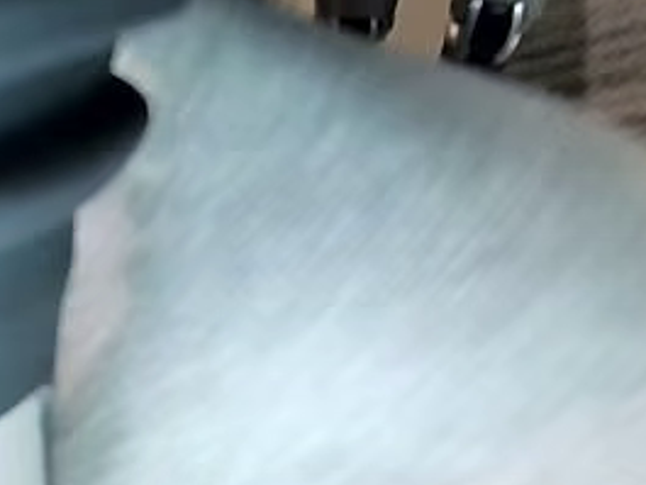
* **the surface at <23, 137> vs the surface at <613, 374> nearer:** the surface at <23, 137>
* **distance the surface at <23, 137> to the surface at <110, 442>:** 4.5 cm
* **the surface at <76, 408> distance from the surface at <232, 54>:** 4.7 cm
* **the surface at <76, 408> camera depth:** 8.5 cm
